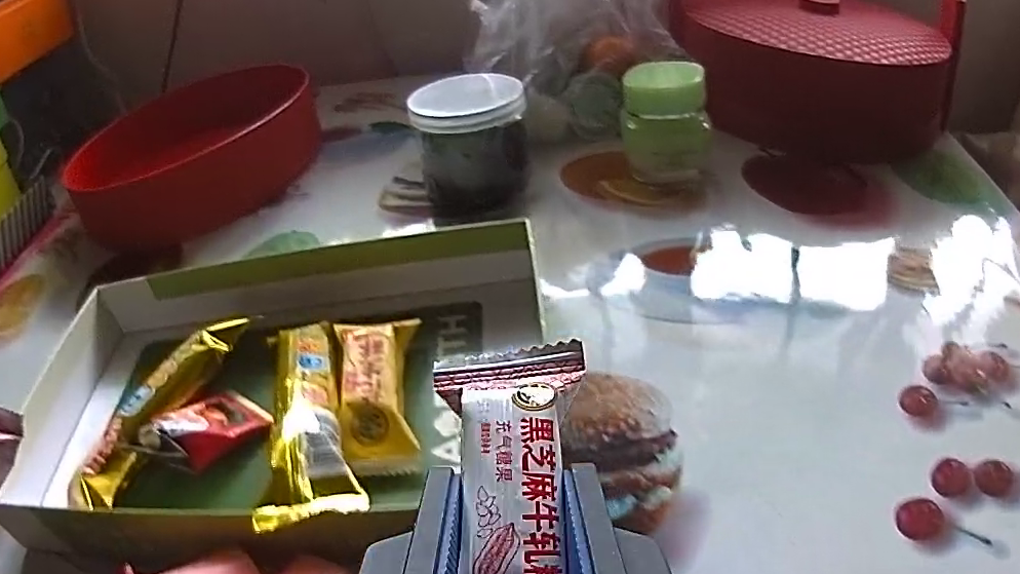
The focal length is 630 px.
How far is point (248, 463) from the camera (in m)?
0.242
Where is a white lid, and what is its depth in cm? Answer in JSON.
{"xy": [468, 102], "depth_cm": 34.6}
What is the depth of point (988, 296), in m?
0.257
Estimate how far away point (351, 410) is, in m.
0.236
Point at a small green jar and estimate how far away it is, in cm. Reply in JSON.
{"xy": [662, 129], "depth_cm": 34.5}
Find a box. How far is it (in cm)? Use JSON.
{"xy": [474, 273], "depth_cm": 30.4}
